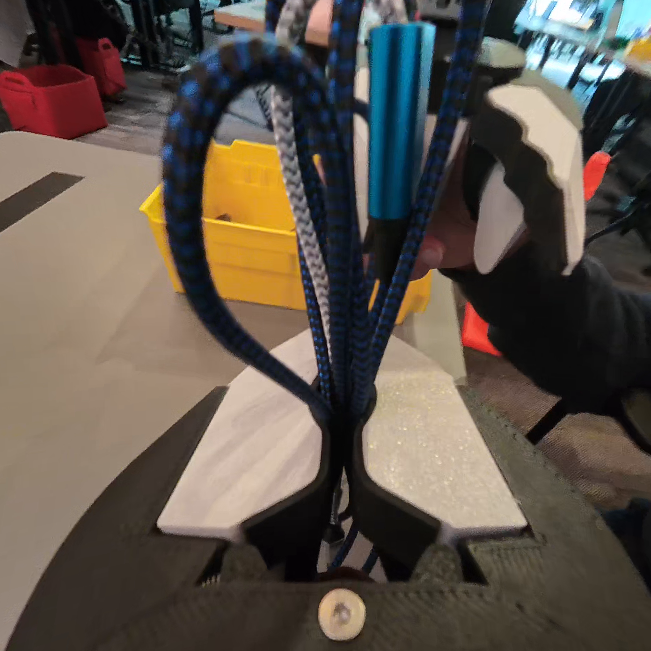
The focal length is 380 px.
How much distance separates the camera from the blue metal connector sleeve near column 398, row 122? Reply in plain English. From the viewpoint of this photo, the blue metal connector sleeve near column 398, row 122 is 6.8cm away.
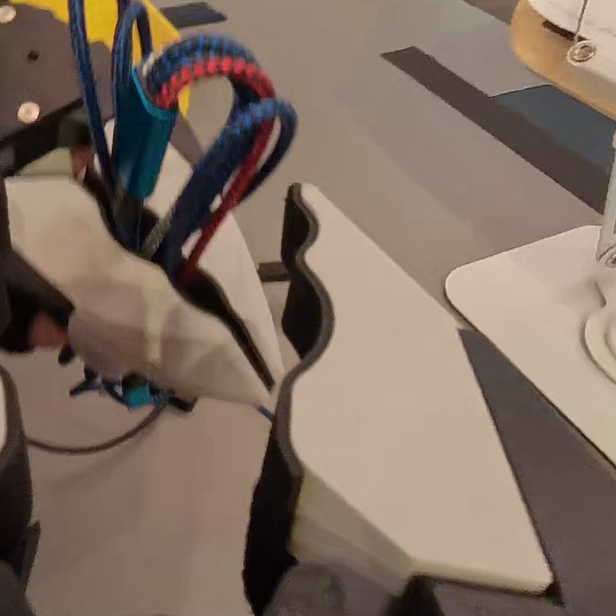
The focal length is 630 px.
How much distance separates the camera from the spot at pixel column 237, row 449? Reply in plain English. From the viewpoint of this photo, the spot at pixel column 237, row 449 is 37.9cm away.
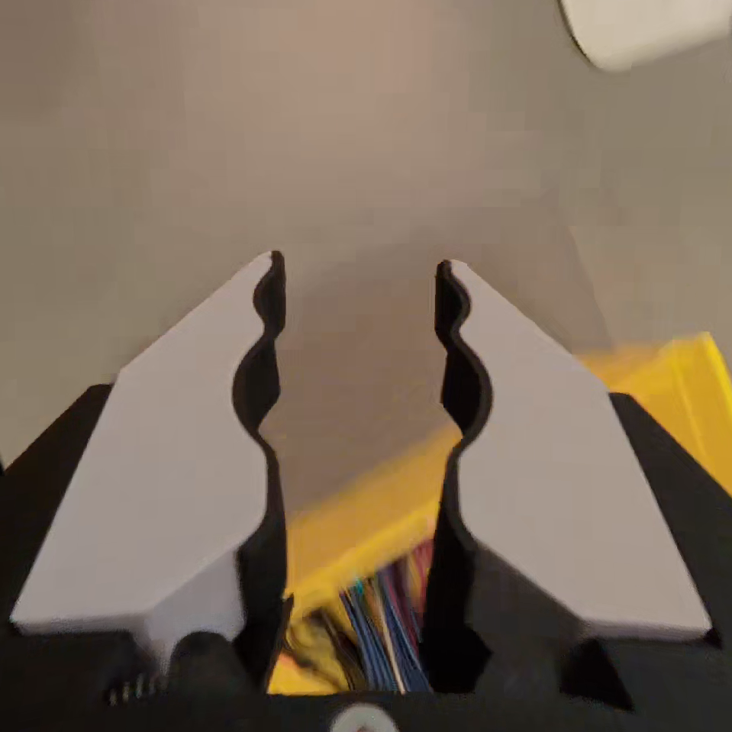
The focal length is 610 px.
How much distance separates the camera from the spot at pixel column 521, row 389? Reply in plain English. From the viewpoint of this photo, the spot at pixel column 521, row 389 is 9.4cm away.
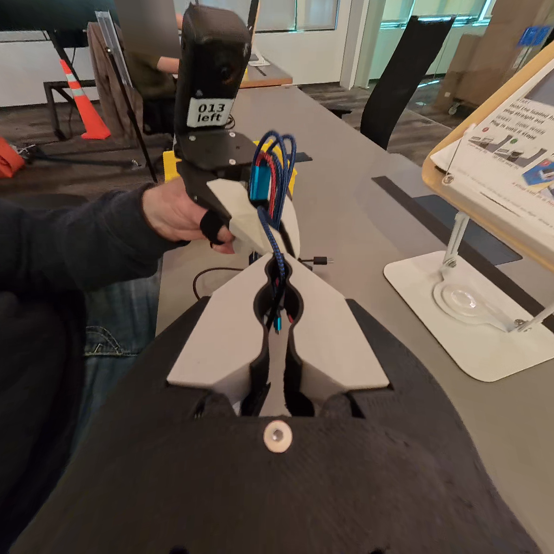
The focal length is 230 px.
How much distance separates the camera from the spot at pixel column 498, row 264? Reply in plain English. From the viewpoint of this photo, the spot at pixel column 498, row 264 is 44.6cm away.
